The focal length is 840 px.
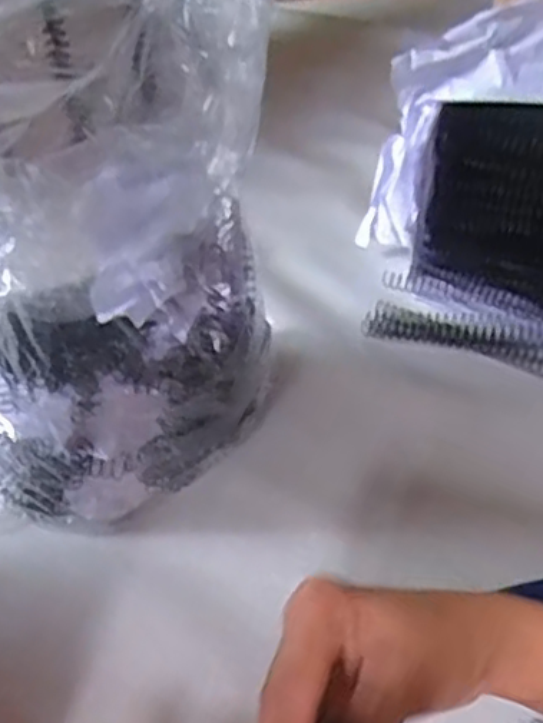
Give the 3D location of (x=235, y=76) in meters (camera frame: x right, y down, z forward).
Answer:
(-0.018, -0.137, 0.427)

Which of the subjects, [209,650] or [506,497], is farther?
[506,497]

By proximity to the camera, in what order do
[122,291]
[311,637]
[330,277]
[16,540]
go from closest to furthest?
[311,637] < [122,291] < [16,540] < [330,277]

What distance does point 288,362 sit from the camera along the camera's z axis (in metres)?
0.615

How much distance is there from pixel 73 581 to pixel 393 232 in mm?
380

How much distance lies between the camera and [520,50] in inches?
23.86

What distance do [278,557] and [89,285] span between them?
0.191 metres

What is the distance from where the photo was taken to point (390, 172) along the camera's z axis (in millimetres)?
668

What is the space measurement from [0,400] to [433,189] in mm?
371

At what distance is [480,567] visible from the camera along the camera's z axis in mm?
472

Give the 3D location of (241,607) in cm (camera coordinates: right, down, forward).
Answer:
(-1.7, 14.0, 46.4)

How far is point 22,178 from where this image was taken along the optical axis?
44.5 cm

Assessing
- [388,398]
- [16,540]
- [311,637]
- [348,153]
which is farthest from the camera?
[348,153]

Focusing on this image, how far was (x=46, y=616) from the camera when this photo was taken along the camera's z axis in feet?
1.525

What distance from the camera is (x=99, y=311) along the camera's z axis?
0.437 metres

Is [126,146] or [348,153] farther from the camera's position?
[348,153]

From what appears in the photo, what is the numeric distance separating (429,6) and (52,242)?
0.851 meters

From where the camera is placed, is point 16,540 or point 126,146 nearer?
point 126,146

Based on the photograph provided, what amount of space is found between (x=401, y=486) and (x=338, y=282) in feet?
0.752

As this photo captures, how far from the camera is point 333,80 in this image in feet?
3.471

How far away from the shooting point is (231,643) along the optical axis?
0.445 meters

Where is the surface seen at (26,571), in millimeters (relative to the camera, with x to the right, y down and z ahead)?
(-148, 127, 486)

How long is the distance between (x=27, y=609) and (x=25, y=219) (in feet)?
0.721
